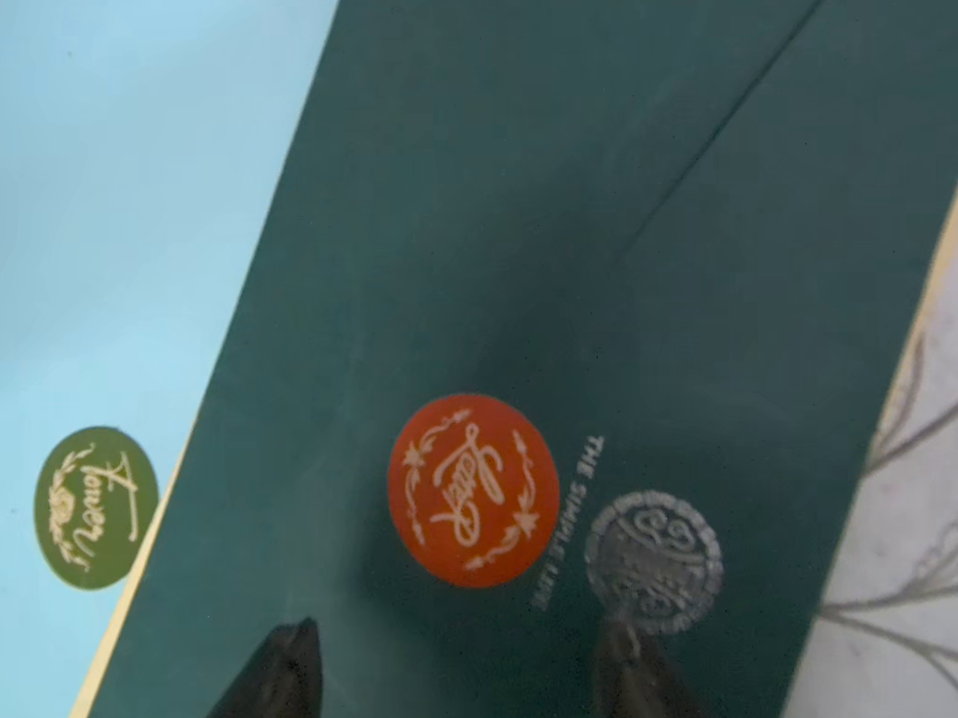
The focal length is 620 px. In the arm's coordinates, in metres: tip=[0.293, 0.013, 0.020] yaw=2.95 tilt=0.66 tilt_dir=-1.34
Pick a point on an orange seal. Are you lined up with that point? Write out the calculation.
Orange seal: pixel (472, 490)
Where the gripper would land if lowered vertically: (481, 638)
Error right in the picture ≈ -0.002 m
Error up in the picture ≈ 0.024 m
Picture right, in the arm's axes = (cos(yaw), sin(yaw)) = (cos(2.95), sin(2.95)) = (-0.982, 0.190)
Picture up, in the arm's axes = (-sin(yaw), cos(yaw)) = (-0.190, -0.982)
Move = error right × picture right + error up × picture up = -0.002 × (-0.982, 0.190) + 0.024 × (-0.190, -0.982) = (-0.003, -0.024) m
Goal = tip + move = (0.293, 0.013) + (-0.003, -0.024) = (0.290, -0.011) m
Distance to move = √((-0.003)² + (-0.024)²) = 0.024 m
Lined up (within 0.02 m)? 0.024 ≥ 0.02, so no
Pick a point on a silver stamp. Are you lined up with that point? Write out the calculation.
Silver stamp: pixel (652, 562)
Where the gripper would land if lowered vertically: (481, 638)
Error right in the picture ≈ 0.029 m
Error up in the picture ≈ 0.015 m
Picture right, in the arm's axes = (cos(yaw), sin(yaw)) = (cos(2.95), sin(2.95)) = (-0.982, 0.190)
Picture up, in the arm's axes = (-sin(yaw), cos(yaw)) = (-0.190, -0.982)
Move = error right × picture right + error up × picture up = 0.029 × (-0.982, 0.190) + 0.015 × (-0.190, -0.982) = (-0.031, -0.009) m
Goal = tip + move = (0.293, 0.013) + (-0.031, -0.009) = (0.262, 0.004) m
Distance to move = √((-0.031)² + (-0.009)²) = 0.032 m
Lined up (within 0.02 m)? 0.032 ≥ 0.02, so no
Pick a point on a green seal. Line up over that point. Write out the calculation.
Green seal: pixel (95, 506)
Where the gripper would land if lowered vertically: (481, 638)
Error right in the picture ≈ -0.086 m
Error up in the picture ≈ 0.017 m
Picture right, in the arm's axes = (cos(yaw), sin(yaw)) = (cos(2.95), sin(2.95)) = (-0.982, 0.190)
Picture up, in the arm's axes = (-sin(yaw), cos(yaw)) = (-0.190, -0.982)
Move = error right × picture right + error up × picture up = -0.086 × (-0.982, 0.190) + 0.017 × (-0.190, -0.982) = (0.081, -0.033) m
Goal = tip + move = (0.293, 0.013) + (0.081, -0.033) = (0.374, -0.020) m
Distance to move = √(0.081² + (-0.033)²) = 0.087 m
Lined up before moving (within 0.02 m)? 0.087 ≥ 0.02, so no
